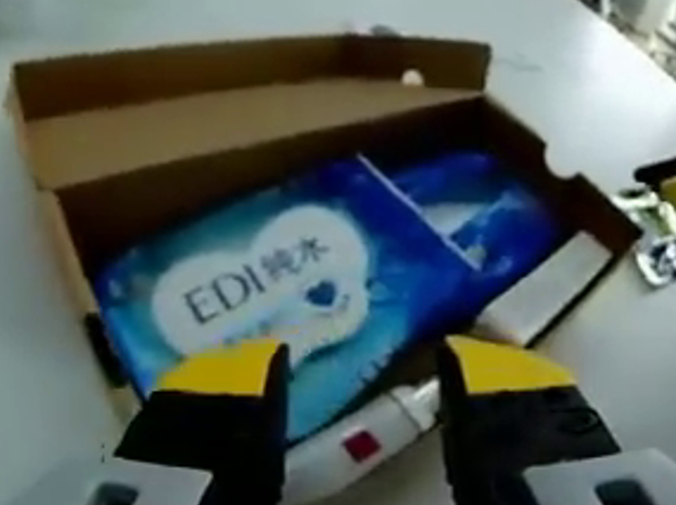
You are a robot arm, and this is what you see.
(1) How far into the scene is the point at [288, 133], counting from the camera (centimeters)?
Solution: Roughly 25.0 centimeters.
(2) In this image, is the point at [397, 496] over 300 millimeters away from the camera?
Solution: No.
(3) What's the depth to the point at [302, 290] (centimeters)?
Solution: Roughly 24.2 centimeters.
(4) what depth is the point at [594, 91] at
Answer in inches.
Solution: Roughly 25.1 inches.
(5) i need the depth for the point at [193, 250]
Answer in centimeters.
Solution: Roughly 24.1 centimeters.
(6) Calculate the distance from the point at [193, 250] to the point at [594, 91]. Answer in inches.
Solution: Roughly 25.1 inches.
